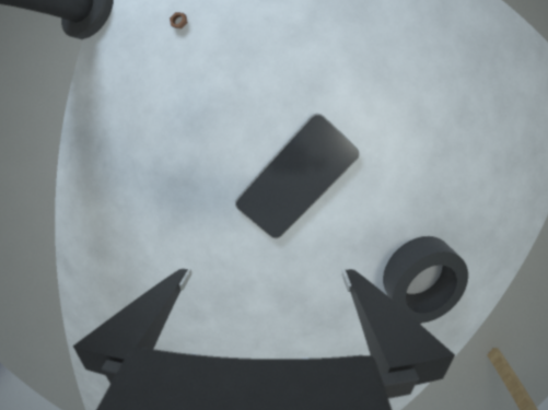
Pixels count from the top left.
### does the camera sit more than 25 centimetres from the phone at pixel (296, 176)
Yep.

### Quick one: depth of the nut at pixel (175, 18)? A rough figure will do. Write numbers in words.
Twenty-seven centimetres.

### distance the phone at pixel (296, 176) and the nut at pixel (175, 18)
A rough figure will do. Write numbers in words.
Twenty-five centimetres.

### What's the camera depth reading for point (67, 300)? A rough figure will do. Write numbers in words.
Forty-four centimetres.

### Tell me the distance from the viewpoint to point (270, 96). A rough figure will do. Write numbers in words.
Thirty centimetres.

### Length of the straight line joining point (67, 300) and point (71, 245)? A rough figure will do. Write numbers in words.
Fifteen centimetres.

